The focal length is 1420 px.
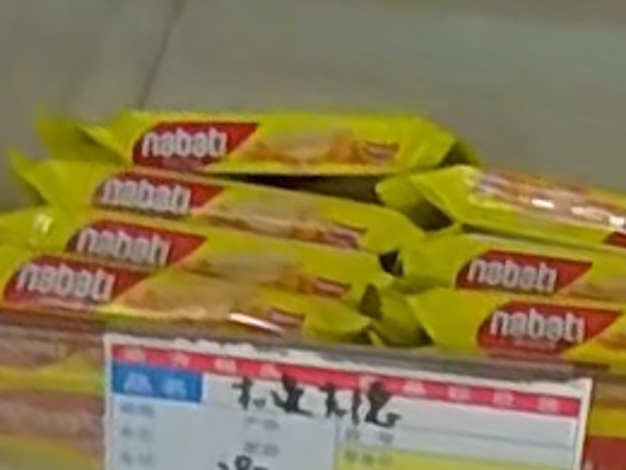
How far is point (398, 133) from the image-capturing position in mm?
398

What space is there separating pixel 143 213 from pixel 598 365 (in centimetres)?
12.8

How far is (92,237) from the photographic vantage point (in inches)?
14.78

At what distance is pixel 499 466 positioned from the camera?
30.9 centimetres

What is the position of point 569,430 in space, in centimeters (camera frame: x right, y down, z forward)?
(5.5, 4.2, 30.2)

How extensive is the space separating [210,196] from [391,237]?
0.05m

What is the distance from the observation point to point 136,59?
541mm

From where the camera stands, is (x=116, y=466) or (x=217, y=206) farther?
(x=217, y=206)

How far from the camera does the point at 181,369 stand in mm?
318

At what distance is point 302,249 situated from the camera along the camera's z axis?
373 mm

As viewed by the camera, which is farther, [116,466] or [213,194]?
[213,194]

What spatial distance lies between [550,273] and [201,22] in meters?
0.23

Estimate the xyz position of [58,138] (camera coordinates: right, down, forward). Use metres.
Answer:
(-0.068, -0.026, 0.413)

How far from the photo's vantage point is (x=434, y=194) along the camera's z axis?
391 millimetres

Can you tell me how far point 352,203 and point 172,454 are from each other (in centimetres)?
9.1

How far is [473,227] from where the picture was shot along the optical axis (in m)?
0.38

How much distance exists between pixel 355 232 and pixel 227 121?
0.179 feet

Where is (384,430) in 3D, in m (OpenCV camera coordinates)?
(0.015, 0.043, 0.313)

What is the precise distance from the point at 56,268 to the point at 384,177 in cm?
9.1

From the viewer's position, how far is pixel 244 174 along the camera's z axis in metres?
0.40

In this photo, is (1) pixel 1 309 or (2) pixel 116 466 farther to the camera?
(1) pixel 1 309
